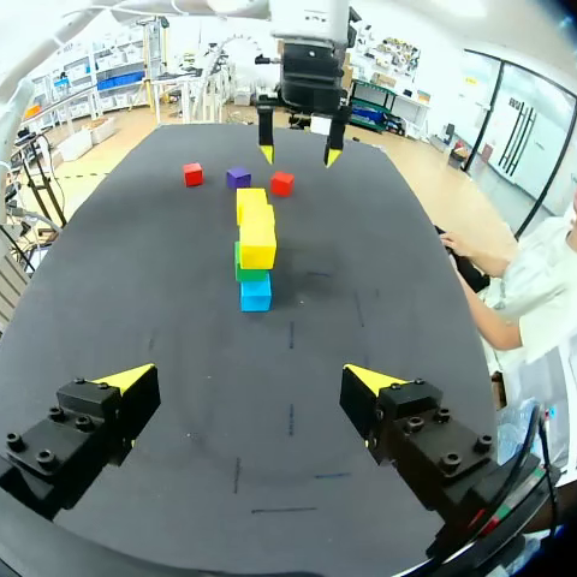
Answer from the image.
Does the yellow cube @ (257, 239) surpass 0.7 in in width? yes
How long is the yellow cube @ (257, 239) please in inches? Roughly 1.7 in.
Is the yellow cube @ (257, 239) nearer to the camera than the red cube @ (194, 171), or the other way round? It's the yellow cube.
